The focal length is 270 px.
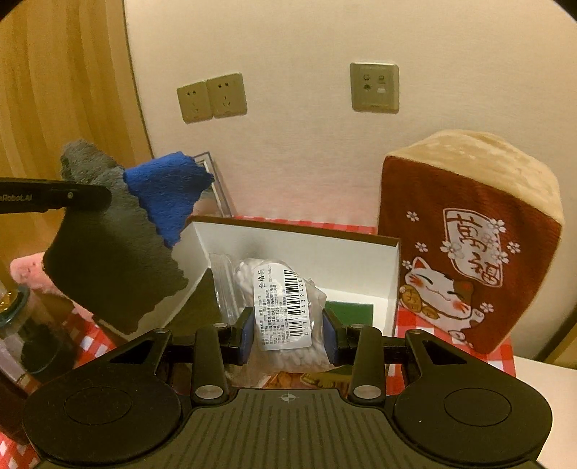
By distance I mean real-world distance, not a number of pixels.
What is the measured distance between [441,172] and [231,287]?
0.24 m

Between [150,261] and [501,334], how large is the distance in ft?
1.32

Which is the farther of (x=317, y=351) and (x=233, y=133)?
(x=233, y=133)

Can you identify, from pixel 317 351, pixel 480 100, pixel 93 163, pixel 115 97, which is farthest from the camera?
pixel 115 97

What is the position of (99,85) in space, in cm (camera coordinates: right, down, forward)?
(-42.6, -37.1, 41.4)

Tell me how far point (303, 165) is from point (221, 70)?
27.0cm

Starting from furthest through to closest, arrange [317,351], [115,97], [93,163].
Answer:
[115,97]
[93,163]
[317,351]

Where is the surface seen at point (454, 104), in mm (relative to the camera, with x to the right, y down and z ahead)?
(292, -254, 354)

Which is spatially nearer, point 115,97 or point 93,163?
point 93,163

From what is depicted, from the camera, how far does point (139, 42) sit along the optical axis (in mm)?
439

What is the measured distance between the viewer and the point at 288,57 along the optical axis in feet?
1.33

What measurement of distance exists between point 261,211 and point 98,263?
477 mm

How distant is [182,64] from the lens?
46.3cm

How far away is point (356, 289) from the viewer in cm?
40.6

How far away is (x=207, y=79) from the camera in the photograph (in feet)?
1.55

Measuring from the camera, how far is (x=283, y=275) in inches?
5.48

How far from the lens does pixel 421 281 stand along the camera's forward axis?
1.075ft

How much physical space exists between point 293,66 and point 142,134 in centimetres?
42.6

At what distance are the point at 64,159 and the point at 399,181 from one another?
35.1 cm

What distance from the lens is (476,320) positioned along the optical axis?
0.893 feet

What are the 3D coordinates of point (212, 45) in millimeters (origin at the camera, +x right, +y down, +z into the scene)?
(-153, -419, 423)

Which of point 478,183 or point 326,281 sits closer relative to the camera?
point 478,183

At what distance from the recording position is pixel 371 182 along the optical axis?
0.51 m
